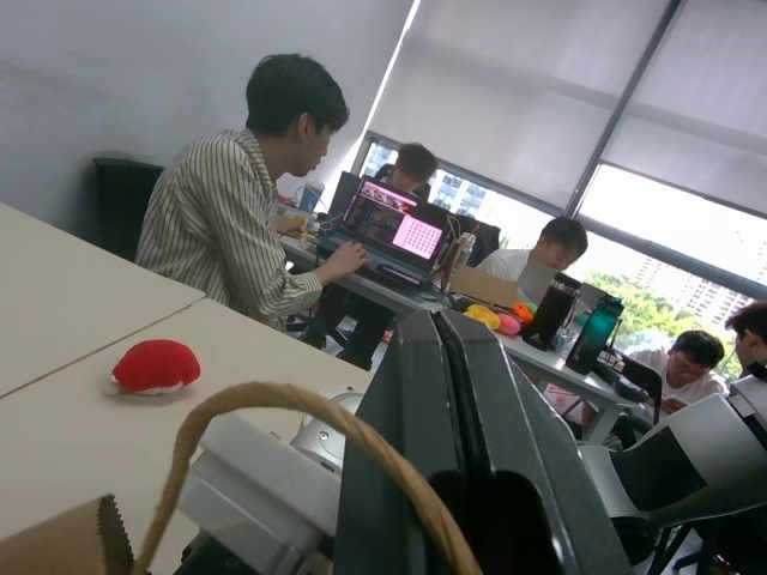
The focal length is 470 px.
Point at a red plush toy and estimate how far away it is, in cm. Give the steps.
Location: (158, 365)
Edge pixels: (151, 340), (151, 394)
Size in pixels = 394 - 340 = 54 px
Real size: about 5.1 cm
Depth = focal length * real size / size in pixels = 470 * 5.1 / 54 = 44.4 cm
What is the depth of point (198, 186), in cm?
89.0
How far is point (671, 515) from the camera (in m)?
0.30
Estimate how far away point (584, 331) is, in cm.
120.5
